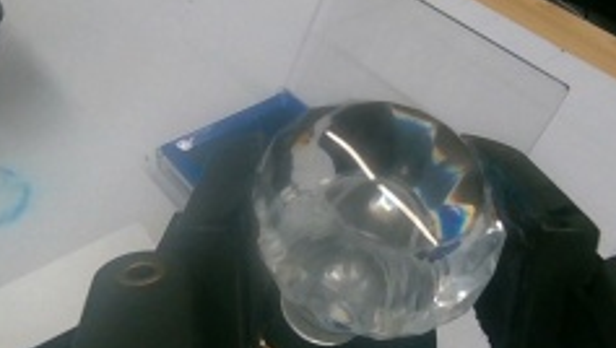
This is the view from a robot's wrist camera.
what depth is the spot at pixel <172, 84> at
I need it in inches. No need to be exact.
Estimated at 14 inches.
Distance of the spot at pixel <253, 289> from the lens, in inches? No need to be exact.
I'd say 3 inches.
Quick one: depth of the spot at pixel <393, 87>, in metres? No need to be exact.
About 0.29 metres from the camera.
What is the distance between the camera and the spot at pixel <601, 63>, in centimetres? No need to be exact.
I'd estimate 45 centimetres.
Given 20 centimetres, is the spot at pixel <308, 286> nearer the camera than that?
Yes
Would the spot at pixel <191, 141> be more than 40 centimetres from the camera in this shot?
No
